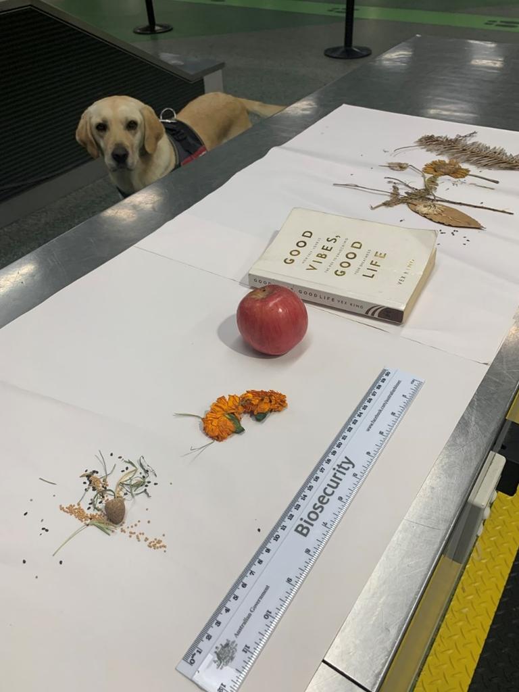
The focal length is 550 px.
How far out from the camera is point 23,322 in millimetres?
845

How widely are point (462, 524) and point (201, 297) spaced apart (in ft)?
1.64

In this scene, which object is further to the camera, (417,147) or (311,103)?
(311,103)

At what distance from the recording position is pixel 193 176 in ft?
4.01

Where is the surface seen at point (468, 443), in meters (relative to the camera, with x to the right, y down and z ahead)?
(0.24, 0.11, 0.64)

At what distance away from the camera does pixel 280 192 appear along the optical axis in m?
1.12

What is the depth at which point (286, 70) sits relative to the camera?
342 cm

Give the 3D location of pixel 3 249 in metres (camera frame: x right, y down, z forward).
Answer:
(-0.97, -0.37, 2.10)

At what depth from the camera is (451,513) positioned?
22.8 inches

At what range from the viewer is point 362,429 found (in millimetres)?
654

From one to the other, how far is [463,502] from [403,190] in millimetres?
694

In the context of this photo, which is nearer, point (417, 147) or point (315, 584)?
point (315, 584)

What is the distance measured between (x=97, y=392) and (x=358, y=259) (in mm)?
431

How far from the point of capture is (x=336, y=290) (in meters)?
0.81

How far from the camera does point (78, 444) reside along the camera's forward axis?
25.9 inches

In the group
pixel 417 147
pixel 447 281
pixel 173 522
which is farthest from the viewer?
pixel 417 147

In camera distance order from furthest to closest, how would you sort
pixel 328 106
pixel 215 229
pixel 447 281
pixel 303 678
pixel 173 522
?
pixel 328 106 → pixel 215 229 → pixel 447 281 → pixel 173 522 → pixel 303 678

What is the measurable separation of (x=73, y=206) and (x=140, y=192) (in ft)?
4.30

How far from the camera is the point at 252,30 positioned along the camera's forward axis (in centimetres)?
420

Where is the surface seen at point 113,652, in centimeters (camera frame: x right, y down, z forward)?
(-13, 27, 48)

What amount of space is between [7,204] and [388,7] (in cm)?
381

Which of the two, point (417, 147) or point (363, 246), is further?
point (417, 147)

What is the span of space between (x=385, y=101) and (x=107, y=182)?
143 cm
